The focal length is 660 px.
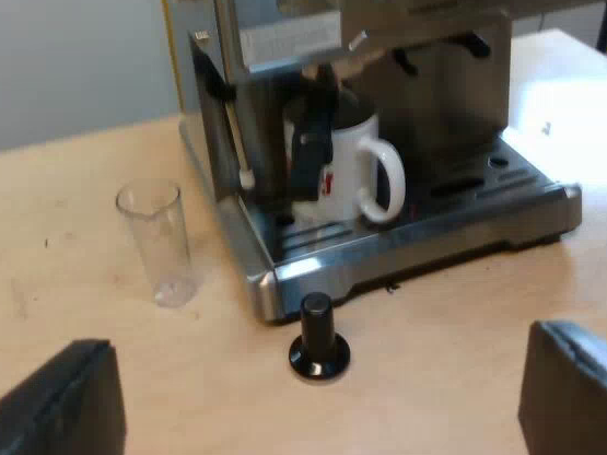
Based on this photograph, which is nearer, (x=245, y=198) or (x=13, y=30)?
(x=245, y=198)

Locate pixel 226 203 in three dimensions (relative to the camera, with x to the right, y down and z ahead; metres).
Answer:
(-0.072, -0.022, 0.620)

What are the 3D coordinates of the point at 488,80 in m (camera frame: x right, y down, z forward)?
(0.181, -0.145, 0.656)

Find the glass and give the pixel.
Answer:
(160, 241)

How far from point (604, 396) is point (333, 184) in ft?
1.526

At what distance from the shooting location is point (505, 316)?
1.852 ft

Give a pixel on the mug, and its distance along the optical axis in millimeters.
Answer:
[348,164], 543 millimeters

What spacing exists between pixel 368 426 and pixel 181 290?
0.667ft

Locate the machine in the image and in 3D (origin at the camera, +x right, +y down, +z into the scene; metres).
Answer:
(378, 49), at (0.053, -0.124, 0.465)

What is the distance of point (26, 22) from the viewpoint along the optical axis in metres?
1.089

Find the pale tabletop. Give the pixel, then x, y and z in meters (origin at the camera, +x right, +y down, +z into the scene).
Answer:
(39,268), at (-0.254, 0.040, 0.641)

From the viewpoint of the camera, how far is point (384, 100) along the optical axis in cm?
62.4

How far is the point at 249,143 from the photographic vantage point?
1.930ft

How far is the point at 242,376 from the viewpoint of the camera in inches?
20.81

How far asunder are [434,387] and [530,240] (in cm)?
18.8

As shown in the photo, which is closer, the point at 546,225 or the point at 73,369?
the point at 73,369

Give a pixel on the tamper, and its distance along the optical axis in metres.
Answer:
[319,339], 0.503 metres

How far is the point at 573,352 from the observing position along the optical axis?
10.1 cm

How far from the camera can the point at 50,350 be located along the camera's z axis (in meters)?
0.561

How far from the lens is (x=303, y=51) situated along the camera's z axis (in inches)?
17.46

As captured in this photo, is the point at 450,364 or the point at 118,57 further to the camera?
the point at 118,57

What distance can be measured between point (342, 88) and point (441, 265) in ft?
0.638

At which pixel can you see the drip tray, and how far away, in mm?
(466, 213), 586 mm
